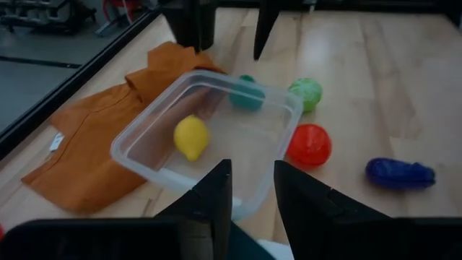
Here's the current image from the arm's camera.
**Question:** From which side should air be blown at the red ball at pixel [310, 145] to move it toward the photo's middle, right or left?
**Answer:** Right

**Question:** Suppose the planner flips the frame vertically. Which side, left or right, holds the red ball?
**Answer:** Right

